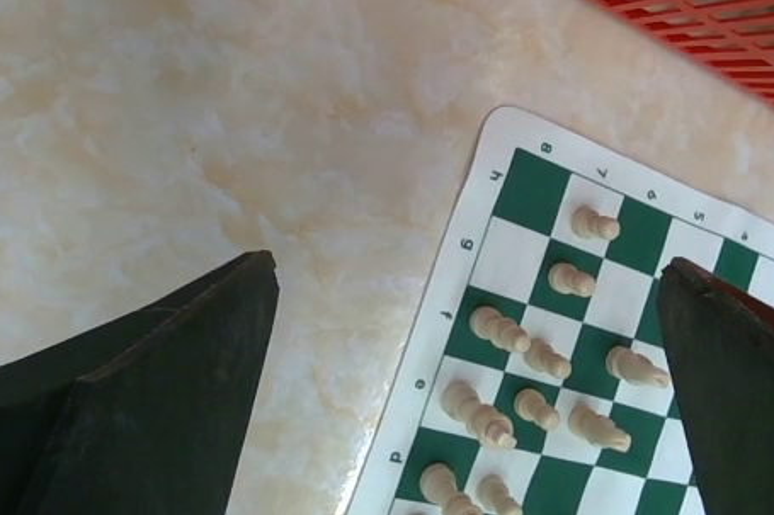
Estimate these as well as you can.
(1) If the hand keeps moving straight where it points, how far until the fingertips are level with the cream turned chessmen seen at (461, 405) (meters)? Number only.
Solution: 0.046
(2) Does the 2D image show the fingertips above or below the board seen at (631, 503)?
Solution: above
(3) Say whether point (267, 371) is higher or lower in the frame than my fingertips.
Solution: lower
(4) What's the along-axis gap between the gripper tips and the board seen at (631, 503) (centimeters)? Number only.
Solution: 2.7
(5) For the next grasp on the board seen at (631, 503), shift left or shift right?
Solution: right
